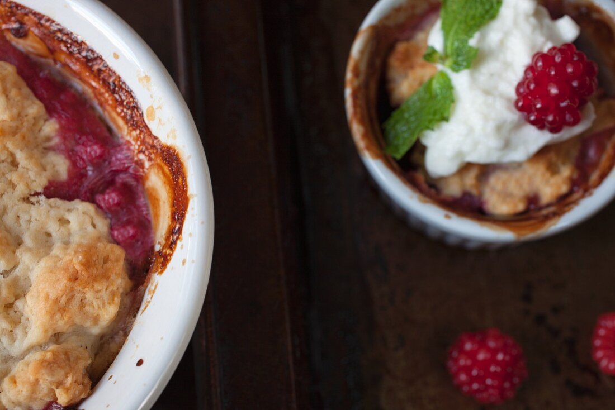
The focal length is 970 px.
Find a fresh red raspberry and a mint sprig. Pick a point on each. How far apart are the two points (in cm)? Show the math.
Fresh red raspberry: at (557, 87), depth: about 22.7 cm
Mint sprig: at (419, 114), depth: about 24.0 cm
Offset across the image: about 3.1 cm
Depth offset = 24.0 - 22.7 = 1.3 cm
Straight-line distance = sqrt(offset across the image^2 + depth offset^2) = sqrt(3.1^2 + 1.3^2) = 3.4 cm
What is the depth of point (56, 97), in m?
0.21
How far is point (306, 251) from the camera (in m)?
0.26
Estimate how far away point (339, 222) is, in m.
0.26
